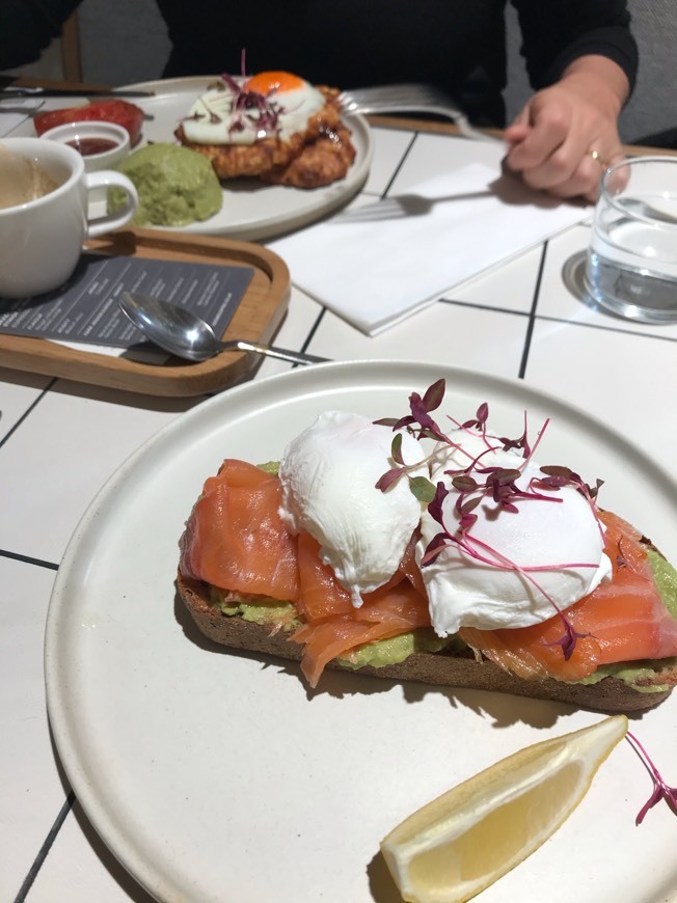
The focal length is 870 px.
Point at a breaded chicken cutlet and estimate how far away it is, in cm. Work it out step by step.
Position in the image: (278, 142)
Opposite edges: (177, 132), (353, 146)
Size in pixels = sqrt((353 - 177)^2 + (146 - 132)^2) = 177 px
Actual size: about 12.8 cm
Depth = focal length * actual size / size in pixels = 870 * 12.8 / 177 = 62.9 cm
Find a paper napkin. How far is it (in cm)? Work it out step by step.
Position in the image: (418, 244)
Opposite edges: (294, 281), (584, 207)
Size in pixels = sqrt((584 - 294)^2 + (281 - 207)^2) = 299 px
Actual size: about 20.7 cm
Depth = focal length * actual size / size in pixels = 870 * 20.7 / 299 = 60.2 cm
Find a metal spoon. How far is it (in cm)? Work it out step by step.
Position in the image: (192, 331)
Opposite edges: (122, 308), (325, 360)
Size in pixels = sqrt((325 - 122)^2 + (360 - 308)^2) = 210 px
Actual size: about 11.9 cm
Depth = focal length * actual size / size in pixels = 870 * 11.9 / 210 = 49.3 cm
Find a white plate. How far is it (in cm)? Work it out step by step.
Position in the image: (249, 194)
Opposite edges: (50, 101), (336, 207)
Size in pixels = sqrt((336 - 50)^2 + (207 - 101)^2) = 305 px
Actual size: about 22.1 cm
Depth = focal length * actual size / size in pixels = 870 * 22.1 / 305 = 63.0 cm
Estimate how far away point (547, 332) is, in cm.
54.2
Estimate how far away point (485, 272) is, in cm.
57.6
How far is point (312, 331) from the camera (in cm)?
54.3
